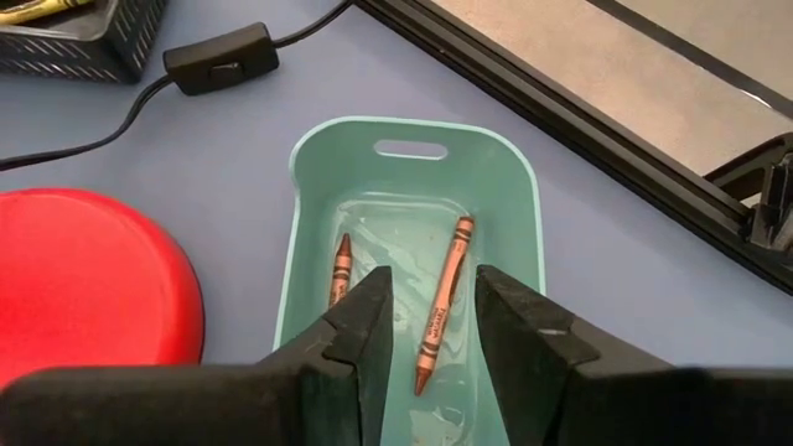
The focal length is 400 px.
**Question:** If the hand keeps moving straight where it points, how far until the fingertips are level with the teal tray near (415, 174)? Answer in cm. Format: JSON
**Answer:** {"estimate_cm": 10.6}

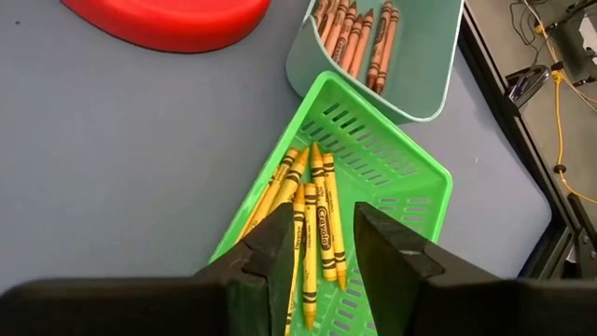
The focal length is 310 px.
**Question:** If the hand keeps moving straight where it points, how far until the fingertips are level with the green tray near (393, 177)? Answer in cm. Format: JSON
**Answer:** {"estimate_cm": 10.1}

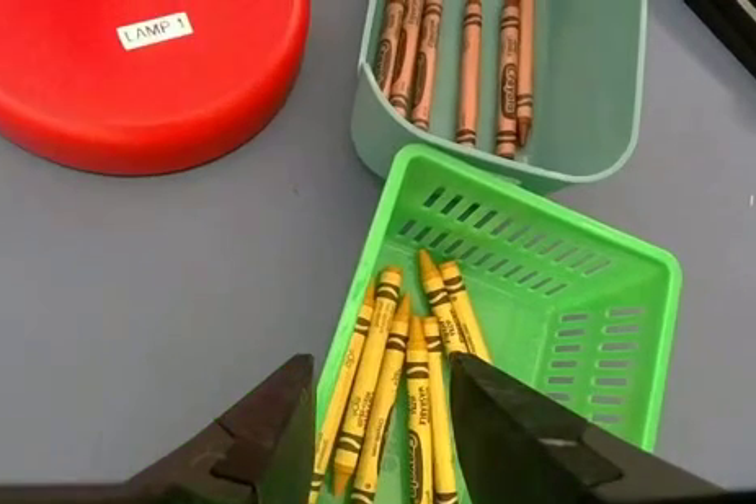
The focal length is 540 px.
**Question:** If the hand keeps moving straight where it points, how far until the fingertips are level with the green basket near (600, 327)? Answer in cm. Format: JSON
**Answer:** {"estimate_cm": 9.6}

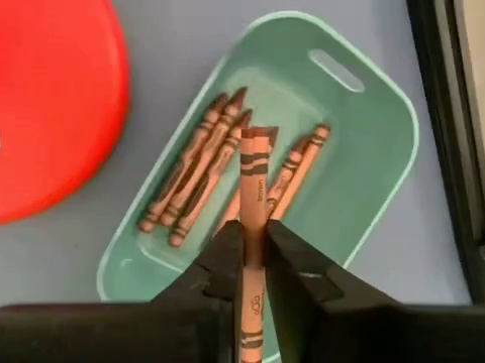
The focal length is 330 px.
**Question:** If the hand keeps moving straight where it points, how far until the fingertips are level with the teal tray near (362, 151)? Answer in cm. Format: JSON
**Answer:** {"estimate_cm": 8.3}

